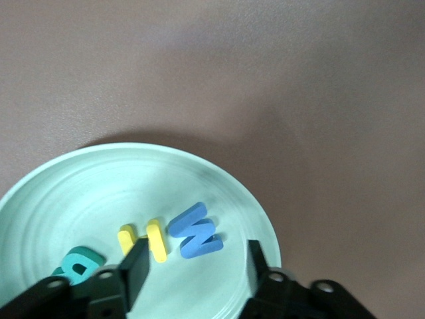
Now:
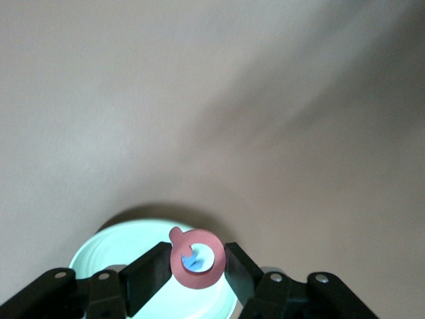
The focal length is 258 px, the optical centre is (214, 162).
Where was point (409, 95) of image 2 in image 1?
out of view
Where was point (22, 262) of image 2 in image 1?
out of view
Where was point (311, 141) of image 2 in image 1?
[409, 54]
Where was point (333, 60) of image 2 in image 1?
out of view
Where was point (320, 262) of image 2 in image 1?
[390, 253]
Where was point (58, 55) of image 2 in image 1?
out of view
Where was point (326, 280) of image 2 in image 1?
on the gripper
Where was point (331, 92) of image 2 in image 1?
out of view
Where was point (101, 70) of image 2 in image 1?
out of view
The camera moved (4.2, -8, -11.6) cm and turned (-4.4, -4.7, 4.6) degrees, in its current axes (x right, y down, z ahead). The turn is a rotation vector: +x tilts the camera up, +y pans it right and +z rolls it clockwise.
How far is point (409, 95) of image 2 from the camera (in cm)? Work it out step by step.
Same point in image 1: out of view, so can't triangulate
Estimated depth ≈ 27.0 cm
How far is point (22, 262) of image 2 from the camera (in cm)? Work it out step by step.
Same point in image 1: out of view, so can't triangulate
Estimated depth ≈ 31.1 cm
